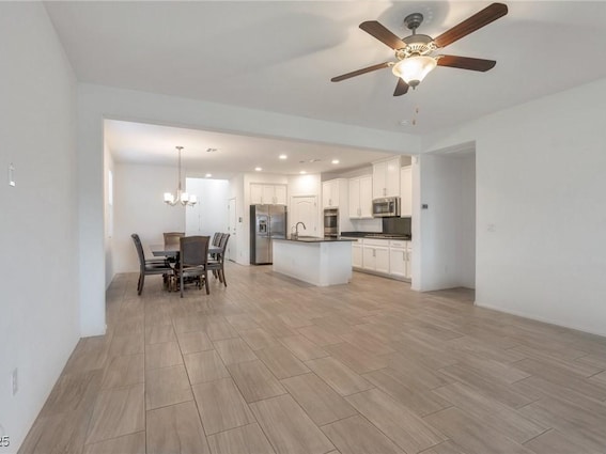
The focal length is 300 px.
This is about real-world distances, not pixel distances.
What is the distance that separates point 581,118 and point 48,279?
5.38 metres

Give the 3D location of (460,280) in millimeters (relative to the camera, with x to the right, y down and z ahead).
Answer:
(2992, 1022, 5794)

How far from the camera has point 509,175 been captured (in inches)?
162

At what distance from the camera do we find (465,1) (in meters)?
2.04

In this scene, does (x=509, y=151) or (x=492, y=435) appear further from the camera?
(x=509, y=151)

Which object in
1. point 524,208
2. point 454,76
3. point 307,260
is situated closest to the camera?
point 454,76

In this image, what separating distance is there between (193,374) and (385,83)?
3.36m

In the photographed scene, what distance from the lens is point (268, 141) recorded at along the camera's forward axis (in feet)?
16.9

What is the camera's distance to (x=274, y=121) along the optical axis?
13.2ft

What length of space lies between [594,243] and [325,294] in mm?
3397

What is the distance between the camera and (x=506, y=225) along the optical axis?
4157 mm

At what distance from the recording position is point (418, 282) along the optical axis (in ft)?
17.6

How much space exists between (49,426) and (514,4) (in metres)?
4.02

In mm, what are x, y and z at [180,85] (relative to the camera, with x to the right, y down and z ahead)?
(-1349, -1541, 3168)

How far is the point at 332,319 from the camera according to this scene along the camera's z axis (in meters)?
3.72

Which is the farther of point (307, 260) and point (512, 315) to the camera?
point (307, 260)

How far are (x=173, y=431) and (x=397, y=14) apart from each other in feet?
10.2

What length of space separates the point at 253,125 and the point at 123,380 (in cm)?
311

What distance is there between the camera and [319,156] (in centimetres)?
645

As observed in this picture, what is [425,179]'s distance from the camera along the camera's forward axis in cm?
535

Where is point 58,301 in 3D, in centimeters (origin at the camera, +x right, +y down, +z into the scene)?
(-196, 60, 228)

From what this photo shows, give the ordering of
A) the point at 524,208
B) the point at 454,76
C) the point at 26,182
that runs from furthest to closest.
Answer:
the point at 524,208
the point at 454,76
the point at 26,182
